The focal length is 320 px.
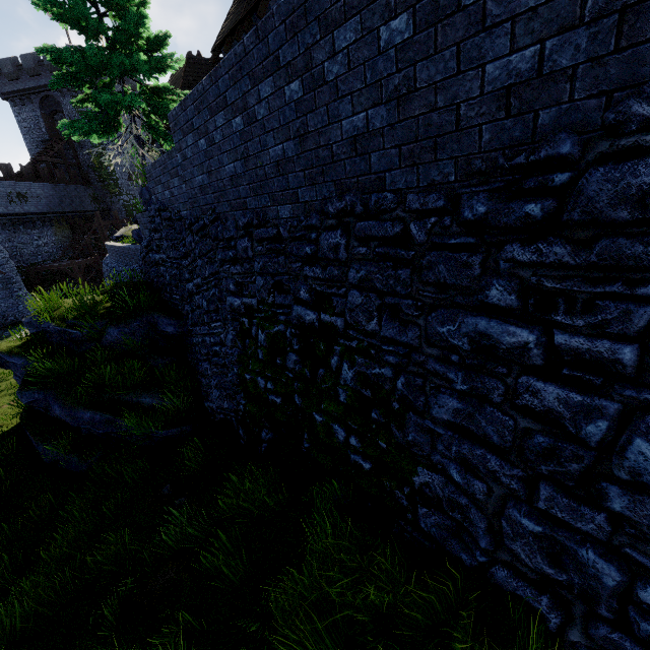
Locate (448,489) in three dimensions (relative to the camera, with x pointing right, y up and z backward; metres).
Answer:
(1.19, -1.58, -3.12)

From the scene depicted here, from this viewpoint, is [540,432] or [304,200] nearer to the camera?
[540,432]

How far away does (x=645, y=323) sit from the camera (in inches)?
75.5

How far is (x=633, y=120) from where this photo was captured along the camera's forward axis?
1.81m

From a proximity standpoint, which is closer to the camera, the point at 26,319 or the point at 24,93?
the point at 26,319

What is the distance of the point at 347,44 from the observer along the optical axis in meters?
3.07

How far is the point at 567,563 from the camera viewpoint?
2.34 metres

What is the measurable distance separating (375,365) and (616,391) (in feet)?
6.81

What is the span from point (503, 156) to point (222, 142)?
184 inches

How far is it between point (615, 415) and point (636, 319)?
0.63 meters

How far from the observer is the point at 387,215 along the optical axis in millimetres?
3266

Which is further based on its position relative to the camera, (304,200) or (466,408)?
(304,200)

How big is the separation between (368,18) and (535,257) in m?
2.52

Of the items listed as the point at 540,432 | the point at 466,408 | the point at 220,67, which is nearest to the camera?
the point at 540,432

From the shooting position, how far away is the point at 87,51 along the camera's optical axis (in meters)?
9.53

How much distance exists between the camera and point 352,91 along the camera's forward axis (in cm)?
319

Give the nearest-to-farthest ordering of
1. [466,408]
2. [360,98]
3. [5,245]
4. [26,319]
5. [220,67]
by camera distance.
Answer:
[466,408] → [360,98] → [220,67] → [26,319] → [5,245]

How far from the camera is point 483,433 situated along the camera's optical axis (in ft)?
9.08

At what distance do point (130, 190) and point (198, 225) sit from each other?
138ft

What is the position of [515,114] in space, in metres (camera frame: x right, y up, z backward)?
(1.32, 1.46, -2.25)

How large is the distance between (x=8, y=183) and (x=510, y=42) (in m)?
38.8

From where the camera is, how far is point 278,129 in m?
4.23

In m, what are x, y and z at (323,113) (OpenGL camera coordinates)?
(-0.02, 2.33, -3.57)
